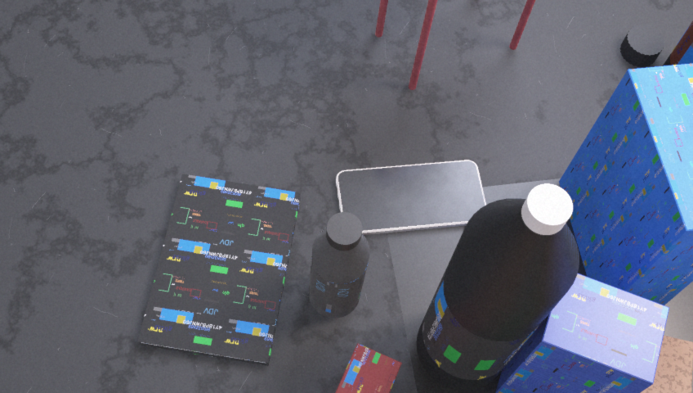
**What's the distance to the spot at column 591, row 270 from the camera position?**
About 86.6 cm

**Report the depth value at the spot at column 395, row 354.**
About 82.8 cm

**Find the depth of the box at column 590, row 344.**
About 67.2 cm

